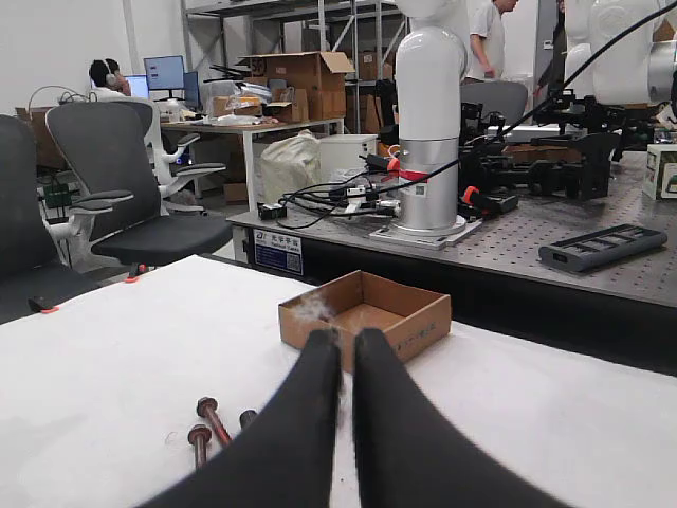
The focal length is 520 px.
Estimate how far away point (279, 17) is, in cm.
487.8
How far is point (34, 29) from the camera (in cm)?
382.8
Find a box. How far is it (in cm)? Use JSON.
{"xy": [361, 301], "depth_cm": 74.3}
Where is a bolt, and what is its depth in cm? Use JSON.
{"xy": [207, 406], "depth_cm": 51.2}
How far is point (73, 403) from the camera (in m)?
0.54
